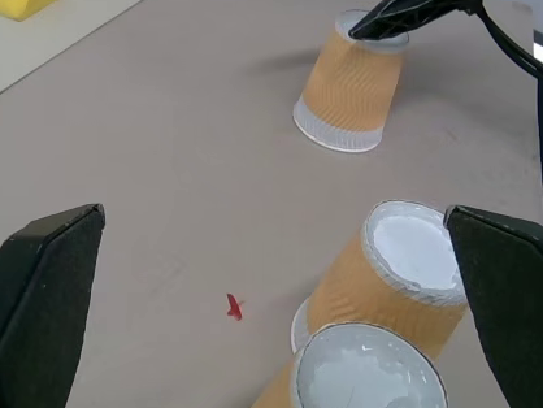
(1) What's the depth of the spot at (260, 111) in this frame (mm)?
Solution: 395 mm
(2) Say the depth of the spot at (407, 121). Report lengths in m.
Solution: 0.43 m
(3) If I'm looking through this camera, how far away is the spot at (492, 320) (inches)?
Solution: 4 in
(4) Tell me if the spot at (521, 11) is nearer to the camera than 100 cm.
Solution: yes
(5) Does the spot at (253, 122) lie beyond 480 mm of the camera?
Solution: no
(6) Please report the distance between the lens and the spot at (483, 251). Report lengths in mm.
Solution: 95 mm
